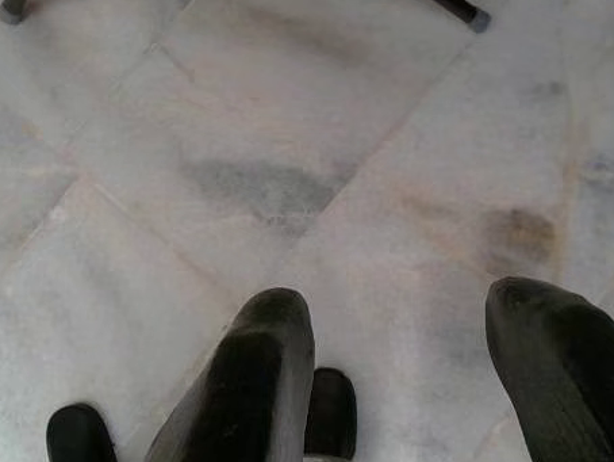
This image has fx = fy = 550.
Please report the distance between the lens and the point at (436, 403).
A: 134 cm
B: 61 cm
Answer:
B
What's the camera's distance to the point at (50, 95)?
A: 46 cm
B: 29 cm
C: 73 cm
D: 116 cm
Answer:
C
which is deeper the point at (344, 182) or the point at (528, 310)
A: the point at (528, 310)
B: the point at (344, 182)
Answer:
B
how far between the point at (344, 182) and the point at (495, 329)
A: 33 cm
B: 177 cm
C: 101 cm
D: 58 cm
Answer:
D
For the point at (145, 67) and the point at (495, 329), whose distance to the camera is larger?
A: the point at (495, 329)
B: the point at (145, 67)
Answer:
B
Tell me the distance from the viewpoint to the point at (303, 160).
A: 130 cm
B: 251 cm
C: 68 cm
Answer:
C
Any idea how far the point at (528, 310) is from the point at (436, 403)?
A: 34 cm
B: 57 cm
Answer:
B
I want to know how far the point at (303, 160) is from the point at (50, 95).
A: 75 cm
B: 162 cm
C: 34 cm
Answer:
C
